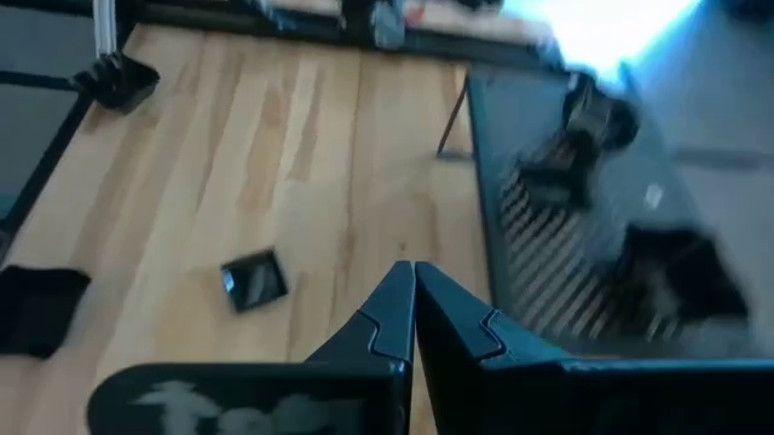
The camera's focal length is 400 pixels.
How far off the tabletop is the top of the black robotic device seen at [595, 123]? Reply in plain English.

Its top is 17.9 cm up.

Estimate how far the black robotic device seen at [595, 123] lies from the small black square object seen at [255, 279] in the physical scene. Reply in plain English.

approx 40.8 cm

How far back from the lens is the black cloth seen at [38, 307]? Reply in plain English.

The black cloth seen at [38, 307] sits about 39.9 cm away.

